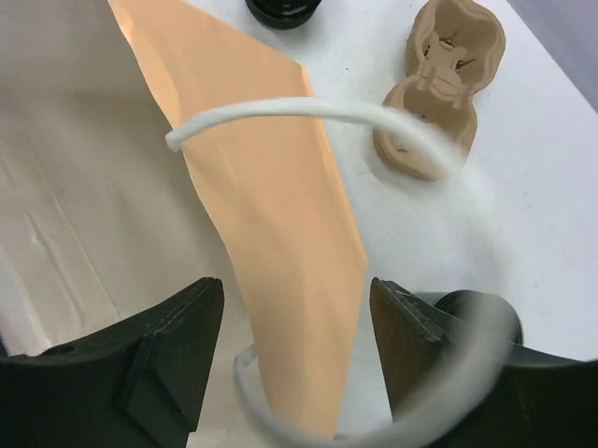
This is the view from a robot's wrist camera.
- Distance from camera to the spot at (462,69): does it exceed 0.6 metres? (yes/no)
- No.
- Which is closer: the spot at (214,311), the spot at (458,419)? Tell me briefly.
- Going with the spot at (458,419).
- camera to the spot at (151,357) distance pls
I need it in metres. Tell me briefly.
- Looks like 0.079 metres.
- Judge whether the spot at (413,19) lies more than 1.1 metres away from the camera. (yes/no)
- No.
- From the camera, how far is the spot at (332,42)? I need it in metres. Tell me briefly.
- Looks like 0.451 metres.
